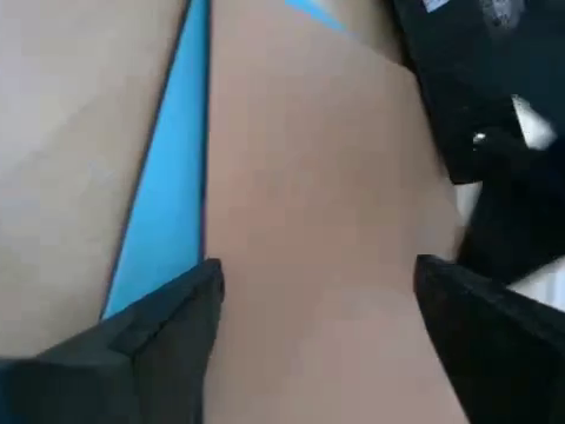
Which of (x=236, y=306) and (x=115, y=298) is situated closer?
(x=115, y=298)

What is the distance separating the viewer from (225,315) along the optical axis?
0.126m

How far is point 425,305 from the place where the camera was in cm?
9.7

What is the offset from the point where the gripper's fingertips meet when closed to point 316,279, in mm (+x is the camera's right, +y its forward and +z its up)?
(2, 45, -9)

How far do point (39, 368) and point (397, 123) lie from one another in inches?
7.30

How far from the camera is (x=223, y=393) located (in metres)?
0.122

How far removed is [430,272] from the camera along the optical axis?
3.77 inches

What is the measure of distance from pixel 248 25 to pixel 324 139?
5.3 centimetres

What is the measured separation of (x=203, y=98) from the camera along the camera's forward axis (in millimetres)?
129

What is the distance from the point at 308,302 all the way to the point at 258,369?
3.3 cm

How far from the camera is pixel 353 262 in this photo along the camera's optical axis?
0.169 m

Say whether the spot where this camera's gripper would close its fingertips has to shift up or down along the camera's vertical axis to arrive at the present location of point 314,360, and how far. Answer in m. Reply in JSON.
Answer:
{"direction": "down", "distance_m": 0.040}

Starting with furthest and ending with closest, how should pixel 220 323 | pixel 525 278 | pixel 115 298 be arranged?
pixel 525 278 > pixel 220 323 > pixel 115 298

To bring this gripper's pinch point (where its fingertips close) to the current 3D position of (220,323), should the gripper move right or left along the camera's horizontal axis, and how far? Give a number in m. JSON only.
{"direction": "left", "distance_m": 0.031}

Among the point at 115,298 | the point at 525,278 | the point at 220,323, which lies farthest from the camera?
the point at 525,278

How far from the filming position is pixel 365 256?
0.174 m

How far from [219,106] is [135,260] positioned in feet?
0.193

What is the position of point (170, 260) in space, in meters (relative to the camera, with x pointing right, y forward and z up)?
(-0.034, 0.114, -0.015)

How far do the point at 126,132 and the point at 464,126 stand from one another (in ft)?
0.532

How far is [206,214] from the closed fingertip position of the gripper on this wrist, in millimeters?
43

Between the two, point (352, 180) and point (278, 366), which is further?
point (352, 180)

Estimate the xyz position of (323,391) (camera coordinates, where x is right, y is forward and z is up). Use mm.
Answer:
(16, 150, -71)

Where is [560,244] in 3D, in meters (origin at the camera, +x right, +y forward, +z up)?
(0.105, 0.142, -0.012)

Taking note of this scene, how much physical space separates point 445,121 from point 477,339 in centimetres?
15.0

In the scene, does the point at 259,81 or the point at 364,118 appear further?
the point at 364,118

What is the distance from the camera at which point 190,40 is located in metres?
0.125

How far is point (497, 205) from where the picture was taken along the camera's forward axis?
16.9 centimetres
